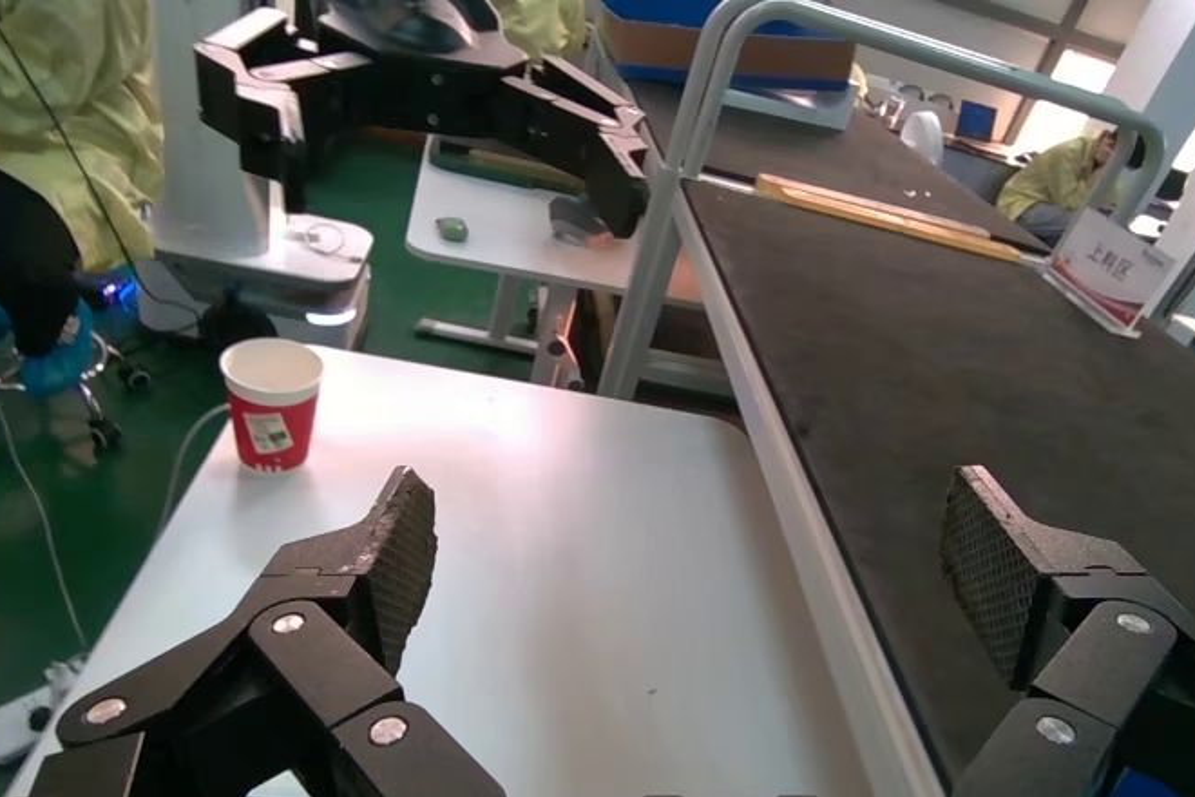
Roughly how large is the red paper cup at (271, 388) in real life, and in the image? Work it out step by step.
Real size ≈ 12.3 cm
Opposite edges: (271, 337), (271, 471)
Size in pixels = 471 − 337 = 134 px
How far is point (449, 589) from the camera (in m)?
0.675
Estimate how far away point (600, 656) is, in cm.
65.3
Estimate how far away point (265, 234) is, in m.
1.953
